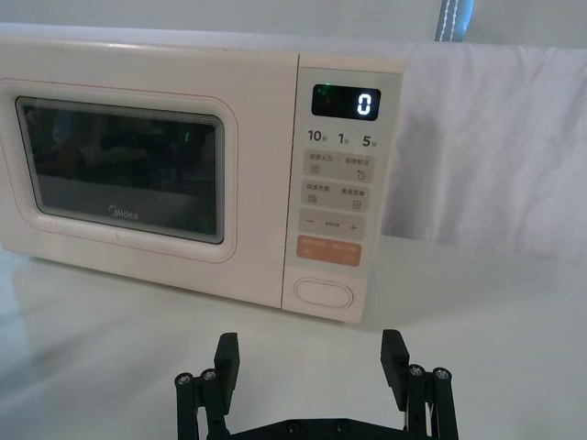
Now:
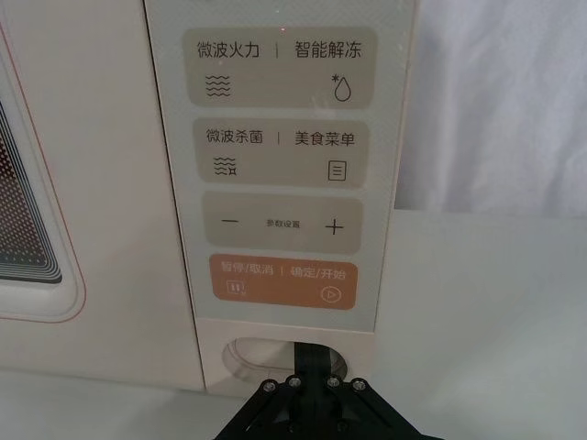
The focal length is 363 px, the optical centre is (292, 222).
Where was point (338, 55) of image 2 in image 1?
[360, 163]
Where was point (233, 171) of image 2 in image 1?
[315, 201]
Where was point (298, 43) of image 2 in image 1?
[346, 158]
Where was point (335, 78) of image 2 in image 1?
[359, 171]
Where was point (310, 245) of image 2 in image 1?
[342, 234]
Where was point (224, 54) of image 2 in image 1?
[319, 158]
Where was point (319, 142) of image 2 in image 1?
[350, 193]
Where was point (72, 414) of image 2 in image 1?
[212, 313]
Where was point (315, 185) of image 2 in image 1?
[347, 209]
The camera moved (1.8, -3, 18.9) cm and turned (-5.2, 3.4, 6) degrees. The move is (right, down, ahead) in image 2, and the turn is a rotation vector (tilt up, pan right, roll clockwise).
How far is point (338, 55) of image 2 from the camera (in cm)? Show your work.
Match in image 1: (360, 163)
Lens distortion: small
With the camera's turn undone = (360, 163) rotated by (5.2, -3.4, -6) degrees = (331, 124)
Disparity in y = 124 − 55 = 69 px
Pixels from centre = 124 − 222 = -98 px
Depth = (focal length × move down − pixels from centre × move ahead) ÷ disparity = (363 × (-3) − (-98) × 18.9) ÷ 69 = (-1089 − (-1852.2)) ÷ 69 = 763.2 ÷ 69 = 11.1 cm
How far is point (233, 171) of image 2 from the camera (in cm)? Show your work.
Match in image 1: (315, 201)
Lens distortion: small
With the camera's turn undone = (315, 201) rotated by (5.2, -3.4, -6) degrees = (289, 167)
Disparity in x = 289 − 233 = 56 px
Pixels from centre = 289 − 292 = -3 px
Depth = (focal length × move right − pixels from centre × move ahead) ÷ disparity = (363 × 1.8 − (-3) × 18.9) ÷ 56 = (653.4 − (-56.7)) ÷ 56 = 710.1 ÷ 56 = 12.7 cm
